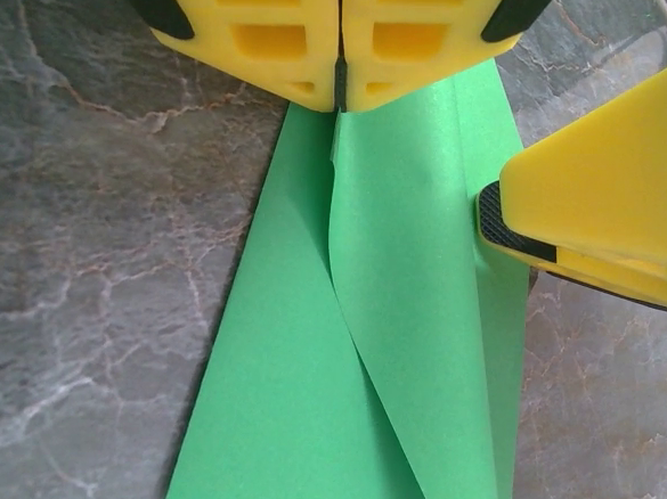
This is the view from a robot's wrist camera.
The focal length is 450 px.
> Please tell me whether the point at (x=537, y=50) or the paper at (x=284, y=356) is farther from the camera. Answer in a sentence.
Seen from the camera, of the point at (x=537, y=50) and the paper at (x=284, y=356) the further one is the point at (x=537, y=50).
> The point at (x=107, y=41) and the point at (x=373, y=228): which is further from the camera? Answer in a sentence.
Of the point at (x=107, y=41) and the point at (x=373, y=228), the more distant from the viewpoint is the point at (x=373, y=228).
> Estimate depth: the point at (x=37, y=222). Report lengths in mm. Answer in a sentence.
The camera depth at the point at (x=37, y=222) is 61 mm.
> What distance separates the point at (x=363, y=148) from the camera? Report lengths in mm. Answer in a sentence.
In camera coordinates, the point at (x=363, y=148) has a depth of 95 mm.
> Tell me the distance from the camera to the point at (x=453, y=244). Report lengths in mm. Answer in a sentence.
In this image, the depth of the point at (x=453, y=244) is roughly 101 mm.
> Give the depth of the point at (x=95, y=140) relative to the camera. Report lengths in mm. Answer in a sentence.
From the lens, the point at (x=95, y=140) is about 67 mm away.
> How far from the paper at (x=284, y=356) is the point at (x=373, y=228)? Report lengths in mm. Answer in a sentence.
Measured in 3D, the distance from the point at (x=373, y=228) to the paper at (x=284, y=356) is 32 mm.
